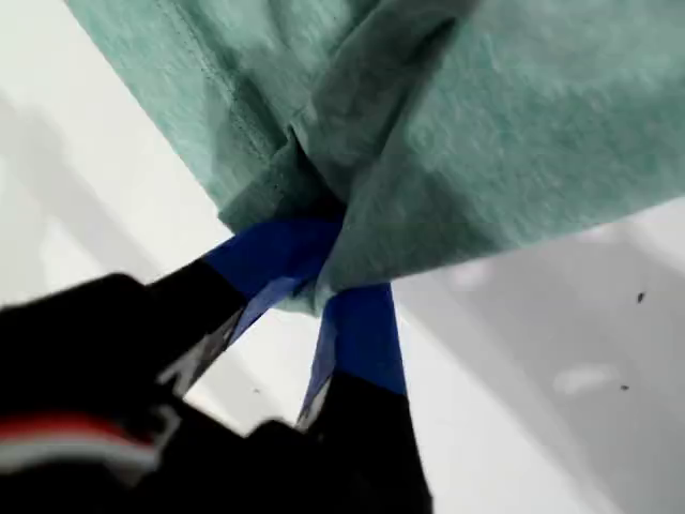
- The spot at x=595, y=449 — depth?
- Around 146 mm.
- Find the depth of the spot at x=642, y=451.
- Around 139 mm.
- I want to know how far the spot at x=628, y=389 is from the camera.
- Around 131 mm.
- What's the distance from my viewpoint to the spot at x=680, y=402?
- Around 127 mm.
- what depth is the spot at x=282, y=402 at
- Around 215 mm.
